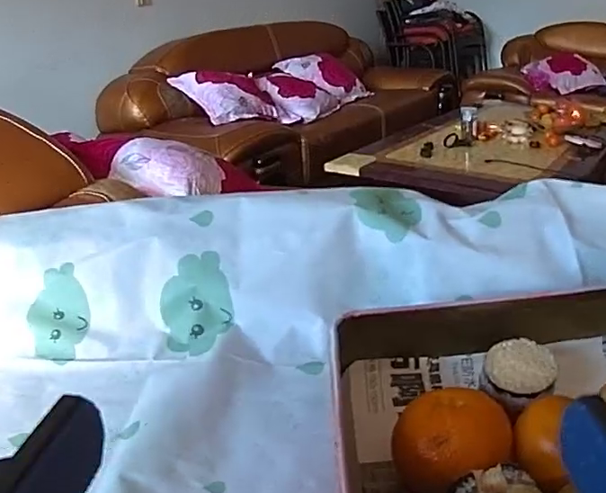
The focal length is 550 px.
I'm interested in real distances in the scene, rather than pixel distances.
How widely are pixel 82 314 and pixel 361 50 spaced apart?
3.73 meters

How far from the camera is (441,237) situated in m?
0.29

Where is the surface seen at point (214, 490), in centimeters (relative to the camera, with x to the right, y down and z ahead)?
(-3.7, 10.0, 20.9)

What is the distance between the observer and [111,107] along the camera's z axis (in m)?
2.48

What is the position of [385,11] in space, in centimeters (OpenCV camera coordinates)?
(63.0, -184.0, 399.7)

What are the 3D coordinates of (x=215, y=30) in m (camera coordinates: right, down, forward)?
(-0.526, -1.271, 3.045)

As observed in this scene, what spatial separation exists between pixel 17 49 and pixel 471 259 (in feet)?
8.19

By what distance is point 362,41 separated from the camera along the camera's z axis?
13.528 feet

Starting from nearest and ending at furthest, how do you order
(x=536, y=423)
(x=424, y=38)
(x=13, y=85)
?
(x=536, y=423) < (x=13, y=85) < (x=424, y=38)

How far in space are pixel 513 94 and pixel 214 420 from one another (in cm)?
340.8

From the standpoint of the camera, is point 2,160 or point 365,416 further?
point 2,160

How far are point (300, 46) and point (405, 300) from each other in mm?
3204

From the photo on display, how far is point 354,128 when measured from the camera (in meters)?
2.62

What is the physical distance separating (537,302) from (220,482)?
0.17 meters

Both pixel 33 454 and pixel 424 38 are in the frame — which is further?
pixel 424 38

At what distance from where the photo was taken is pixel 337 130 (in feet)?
8.23

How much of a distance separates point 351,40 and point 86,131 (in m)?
2.02

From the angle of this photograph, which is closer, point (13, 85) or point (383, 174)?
point (383, 174)

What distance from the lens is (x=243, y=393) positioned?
0.871 ft

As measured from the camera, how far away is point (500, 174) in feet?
5.05

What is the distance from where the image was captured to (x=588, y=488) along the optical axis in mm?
86

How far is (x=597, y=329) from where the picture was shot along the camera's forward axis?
0.837 ft

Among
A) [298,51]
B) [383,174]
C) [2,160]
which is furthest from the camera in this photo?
[298,51]
